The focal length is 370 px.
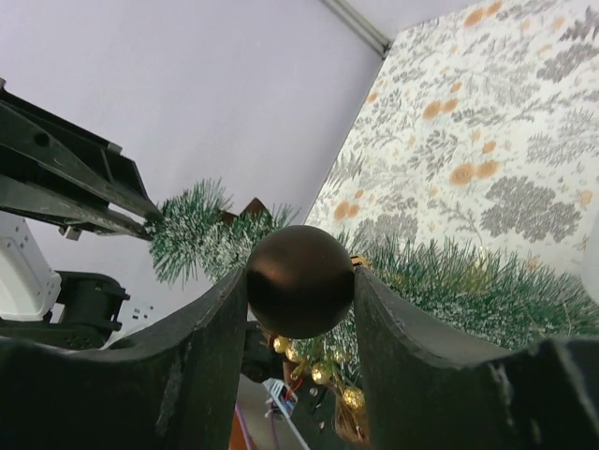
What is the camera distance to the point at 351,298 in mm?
145

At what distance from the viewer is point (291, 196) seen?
95.9cm

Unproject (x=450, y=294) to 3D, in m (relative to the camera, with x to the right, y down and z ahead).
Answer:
(0.099, 0.044, 0.244)

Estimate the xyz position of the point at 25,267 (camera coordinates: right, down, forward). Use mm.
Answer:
(-313, 43, 408)

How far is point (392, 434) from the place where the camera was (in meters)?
0.084

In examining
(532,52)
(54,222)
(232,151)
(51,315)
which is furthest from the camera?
(232,151)

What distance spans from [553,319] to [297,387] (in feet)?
1.599

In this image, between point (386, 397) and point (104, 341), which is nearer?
point (386, 397)

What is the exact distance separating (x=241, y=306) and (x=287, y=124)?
835mm

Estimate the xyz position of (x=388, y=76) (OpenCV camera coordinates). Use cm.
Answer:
(20.2, -35.9, 85.9)

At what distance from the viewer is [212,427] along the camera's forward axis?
89mm

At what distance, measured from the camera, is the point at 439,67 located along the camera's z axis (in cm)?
72.3

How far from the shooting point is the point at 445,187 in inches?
23.09

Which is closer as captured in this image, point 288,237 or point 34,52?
point 288,237

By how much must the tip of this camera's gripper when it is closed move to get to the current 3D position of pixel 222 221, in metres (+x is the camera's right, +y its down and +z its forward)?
(-0.050, -0.024, 0.087)

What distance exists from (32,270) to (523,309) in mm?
498

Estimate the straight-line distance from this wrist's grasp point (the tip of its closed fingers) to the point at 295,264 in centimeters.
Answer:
1.5

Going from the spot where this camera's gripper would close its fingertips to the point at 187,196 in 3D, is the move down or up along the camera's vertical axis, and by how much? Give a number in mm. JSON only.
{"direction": "up", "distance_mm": 40}

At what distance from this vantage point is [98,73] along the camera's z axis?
71.4 centimetres

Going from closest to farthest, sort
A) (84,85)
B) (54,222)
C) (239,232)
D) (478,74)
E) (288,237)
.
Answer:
(288,237)
(239,232)
(54,222)
(478,74)
(84,85)

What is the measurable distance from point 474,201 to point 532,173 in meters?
0.081

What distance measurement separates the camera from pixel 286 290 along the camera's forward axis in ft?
0.440

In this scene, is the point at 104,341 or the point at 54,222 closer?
the point at 54,222

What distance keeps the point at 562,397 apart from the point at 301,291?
0.341 feet

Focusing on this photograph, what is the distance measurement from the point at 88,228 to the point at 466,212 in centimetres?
48.2

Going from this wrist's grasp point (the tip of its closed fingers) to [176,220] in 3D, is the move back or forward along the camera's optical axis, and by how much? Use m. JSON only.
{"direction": "forward", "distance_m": 0.078}

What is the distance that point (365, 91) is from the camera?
99.0cm
